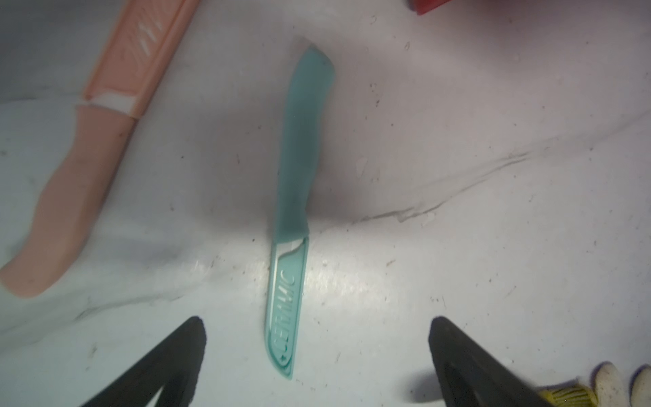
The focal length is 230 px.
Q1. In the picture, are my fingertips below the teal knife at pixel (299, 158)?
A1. yes

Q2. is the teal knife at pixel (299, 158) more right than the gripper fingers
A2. no

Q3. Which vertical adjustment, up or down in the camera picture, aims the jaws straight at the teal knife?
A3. up

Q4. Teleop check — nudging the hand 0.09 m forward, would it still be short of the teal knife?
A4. no

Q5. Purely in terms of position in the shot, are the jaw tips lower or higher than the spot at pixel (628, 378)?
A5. higher

